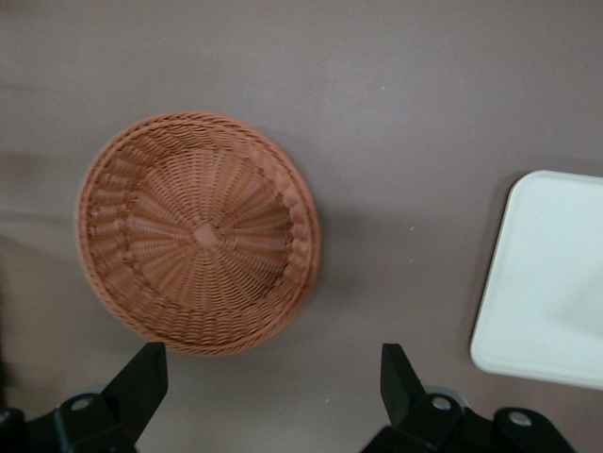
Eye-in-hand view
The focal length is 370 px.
Input: If you want to line up with the round reddish-brown basket at pixel 198,219, is it a left or a right move?
Output: Measured against the claw, the round reddish-brown basket at pixel 198,219 lies left.
Input: vertical distance from gripper axis to the round reddish-brown basket at pixel 198,219 (gripper frame)?
Output: In the end effector's frame, the round reddish-brown basket at pixel 198,219's up/down displacement from the approach line is 17 millimetres up.
Input: What distance along the pointing axis separates the jaws from the round reddish-brown basket at pixel 198,219?
Output: The approach-axis offset between the TCP and the round reddish-brown basket at pixel 198,219 is 308 millimetres.
